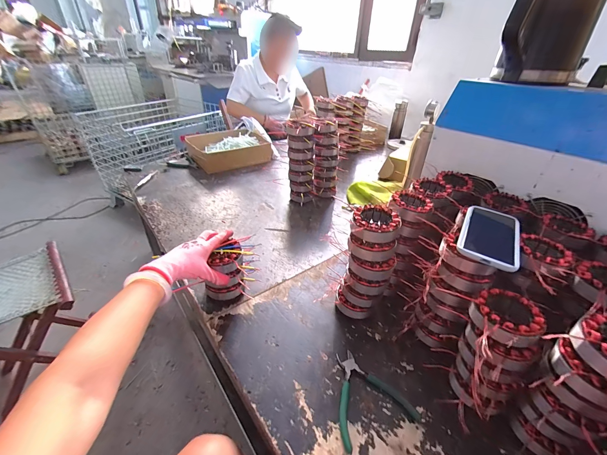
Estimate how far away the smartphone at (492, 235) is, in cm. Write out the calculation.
Opposite edges: (458, 235), (520, 253)
True size parallel to the image plane ≈ 11.0 cm
Apparent size = sqrt((520 - 458)^2 + (253 - 235)^2) = 65 px
Focal length ≈ 270 px
Depth = focal length * true size / apparent size = 270 * 11.0 / 65 = 45.7 cm
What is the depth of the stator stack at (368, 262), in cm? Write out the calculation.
Opposite edges: (380, 205), (357, 319)
True size parallel to the image plane ≈ 23.3 cm
Apparent size = sqrt((380 - 357)^2 + (319 - 205)^2) = 116 px
Depth = focal length * true size / apparent size = 270 * 23.3 / 116 = 54.2 cm
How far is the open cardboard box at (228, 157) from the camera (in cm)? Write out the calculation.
Opposite edges: (189, 156), (270, 144)
True size parallel to the image plane ≈ 37.9 cm
Apparent size = sqrt((270 - 189)^2 + (156 - 144)^2) = 82 px
Depth = focal length * true size / apparent size = 270 * 37.9 / 82 = 124.8 cm
